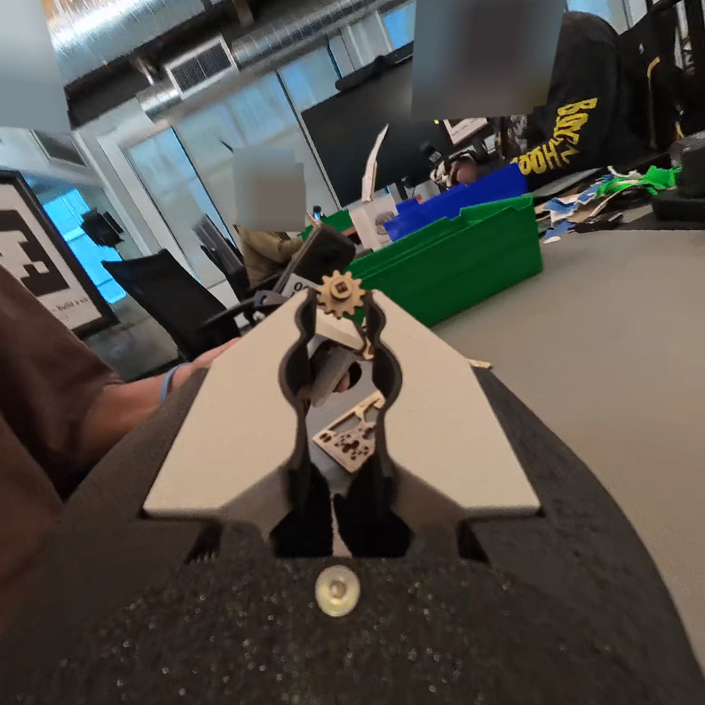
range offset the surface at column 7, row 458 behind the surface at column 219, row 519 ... 204 mm
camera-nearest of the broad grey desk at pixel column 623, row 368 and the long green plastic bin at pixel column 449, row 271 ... the broad grey desk
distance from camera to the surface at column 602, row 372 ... 283 mm
